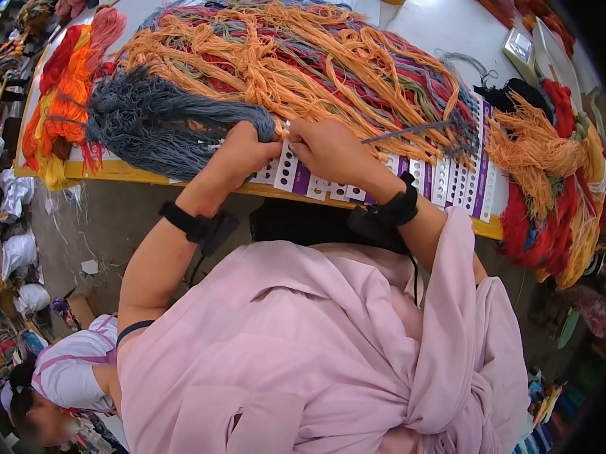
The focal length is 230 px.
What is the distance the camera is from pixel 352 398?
0.12 metres

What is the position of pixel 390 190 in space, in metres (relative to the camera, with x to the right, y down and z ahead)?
(0.105, -0.042, 0.262)

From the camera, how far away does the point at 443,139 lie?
323mm

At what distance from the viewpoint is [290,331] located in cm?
19.6

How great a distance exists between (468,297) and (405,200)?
138 millimetres

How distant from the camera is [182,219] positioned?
0.26 meters

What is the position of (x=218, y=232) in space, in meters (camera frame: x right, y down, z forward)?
(-0.120, 0.008, 0.315)

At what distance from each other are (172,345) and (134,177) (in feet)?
1.14

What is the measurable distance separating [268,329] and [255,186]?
23.0 cm

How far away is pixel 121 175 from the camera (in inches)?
14.61

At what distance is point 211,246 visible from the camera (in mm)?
322

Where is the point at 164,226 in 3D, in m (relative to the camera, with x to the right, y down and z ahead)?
(-0.167, 0.000, 0.248)

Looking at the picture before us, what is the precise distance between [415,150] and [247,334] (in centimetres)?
35.7

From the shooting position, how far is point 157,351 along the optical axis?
182 mm

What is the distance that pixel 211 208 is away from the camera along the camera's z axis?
0.27 meters

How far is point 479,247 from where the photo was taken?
0.39m
